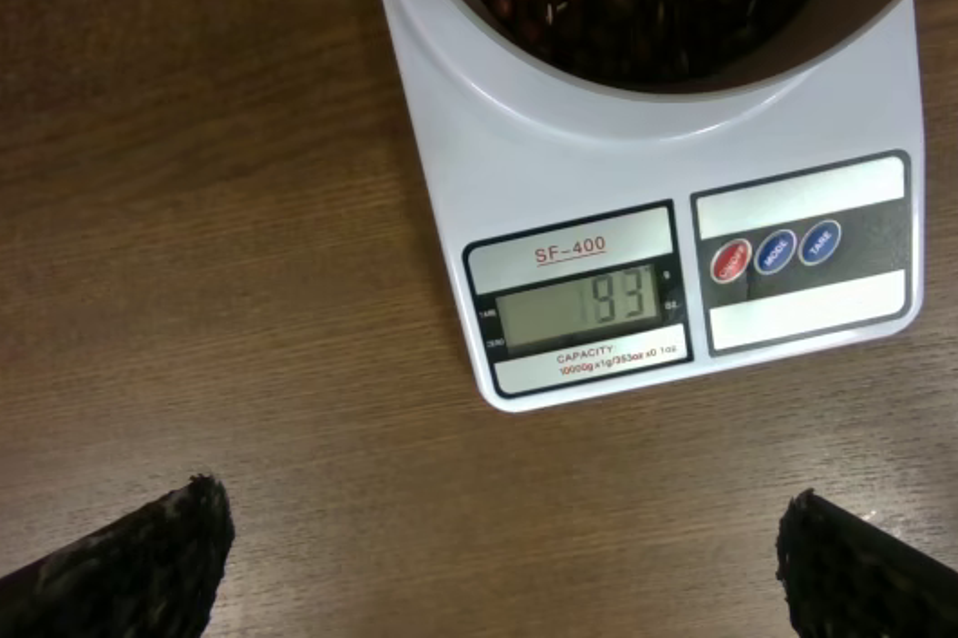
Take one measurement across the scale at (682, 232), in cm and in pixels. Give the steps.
True size ≈ 15.3 cm
Edge pixels: (432, 201), (923, 170)
Apparent size = √((923 - 432)² + (201 - 170)²) = 492 px
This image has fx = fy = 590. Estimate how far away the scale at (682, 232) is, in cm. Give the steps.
Depth = focal length × true size / apparent size = 590 × 15.3 / 492 = 18.3 cm
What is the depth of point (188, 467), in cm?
22.8
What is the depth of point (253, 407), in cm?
22.3
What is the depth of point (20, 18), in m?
0.20
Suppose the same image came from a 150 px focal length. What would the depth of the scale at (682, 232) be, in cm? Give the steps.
Depth = focal length × true size / apparent size = 150 × 15.3 / 492 = 4.7 cm
